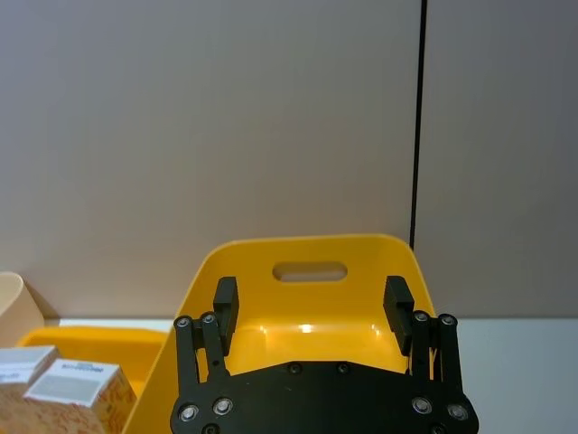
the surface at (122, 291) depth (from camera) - 441 mm
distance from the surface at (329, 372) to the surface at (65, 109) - 325 mm
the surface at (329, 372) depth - 118 mm
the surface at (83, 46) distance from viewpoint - 280 mm
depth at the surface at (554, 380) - 330 mm
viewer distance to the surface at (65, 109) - 313 mm
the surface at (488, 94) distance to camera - 264 mm
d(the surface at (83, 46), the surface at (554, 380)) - 507 mm
